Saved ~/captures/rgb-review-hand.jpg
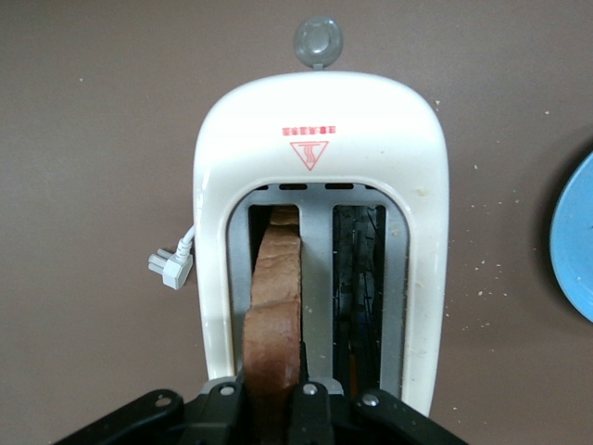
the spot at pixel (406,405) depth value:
108mm.
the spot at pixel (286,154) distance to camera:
164mm.
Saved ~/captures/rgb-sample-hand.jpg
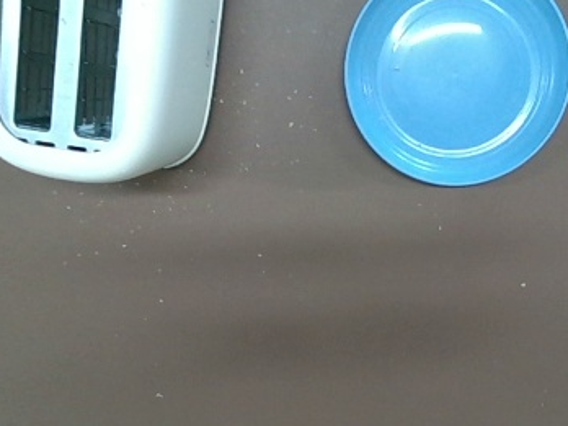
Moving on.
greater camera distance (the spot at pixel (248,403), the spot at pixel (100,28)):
The spot at pixel (248,403).
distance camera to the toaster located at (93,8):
444mm.
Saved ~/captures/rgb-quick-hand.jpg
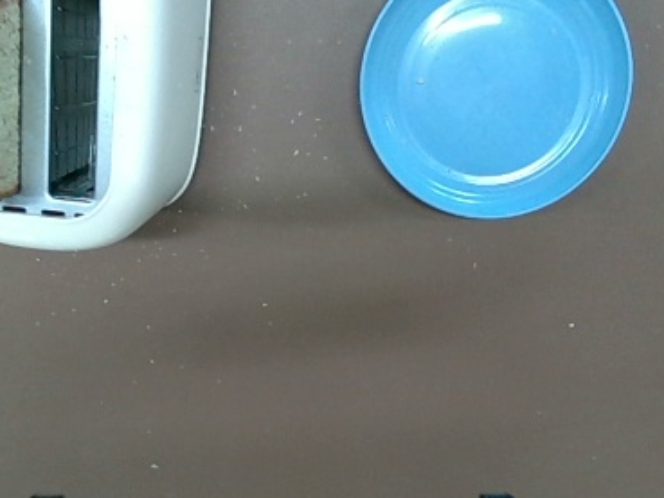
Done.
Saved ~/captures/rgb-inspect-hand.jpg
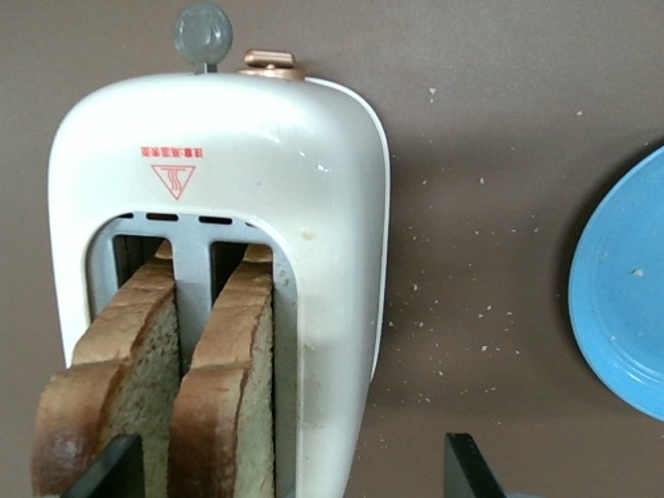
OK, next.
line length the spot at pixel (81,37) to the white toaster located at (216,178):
234mm.
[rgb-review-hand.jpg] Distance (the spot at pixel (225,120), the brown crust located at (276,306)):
89mm.
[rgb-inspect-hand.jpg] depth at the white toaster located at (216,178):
186mm.
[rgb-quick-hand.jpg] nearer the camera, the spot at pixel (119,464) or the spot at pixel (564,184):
The spot at pixel (564,184).
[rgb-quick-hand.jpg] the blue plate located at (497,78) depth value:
525mm.
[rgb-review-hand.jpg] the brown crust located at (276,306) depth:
135mm.
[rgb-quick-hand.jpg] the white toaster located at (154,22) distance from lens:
366mm.
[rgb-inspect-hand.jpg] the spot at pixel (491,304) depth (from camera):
350mm.
